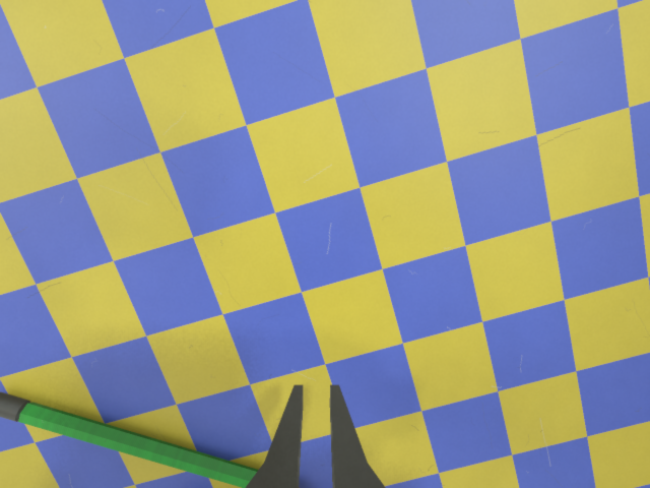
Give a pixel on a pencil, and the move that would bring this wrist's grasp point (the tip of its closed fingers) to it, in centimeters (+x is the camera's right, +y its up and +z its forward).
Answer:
[124,440], offset (-6.7, -2.5, 2.4)

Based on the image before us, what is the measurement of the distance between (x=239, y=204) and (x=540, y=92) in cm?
9.6

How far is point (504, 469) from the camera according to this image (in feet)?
0.495

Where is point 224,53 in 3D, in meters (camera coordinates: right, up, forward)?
(-0.029, 0.055, 0.117)

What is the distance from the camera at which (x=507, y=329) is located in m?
0.138

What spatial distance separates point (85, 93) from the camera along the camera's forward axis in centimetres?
11.9

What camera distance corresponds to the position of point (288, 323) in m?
0.137

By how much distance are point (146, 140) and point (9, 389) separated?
102mm

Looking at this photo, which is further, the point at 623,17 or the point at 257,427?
the point at 257,427

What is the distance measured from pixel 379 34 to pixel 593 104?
0.067 metres

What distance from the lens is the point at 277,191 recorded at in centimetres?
12.6

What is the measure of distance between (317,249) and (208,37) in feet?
0.228

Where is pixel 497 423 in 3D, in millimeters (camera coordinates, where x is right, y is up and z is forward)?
(62, -64, 146)

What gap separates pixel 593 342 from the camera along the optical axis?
0.139 m

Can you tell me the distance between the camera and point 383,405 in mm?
144

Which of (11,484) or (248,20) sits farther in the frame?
(11,484)

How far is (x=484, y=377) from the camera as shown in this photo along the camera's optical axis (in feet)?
0.466
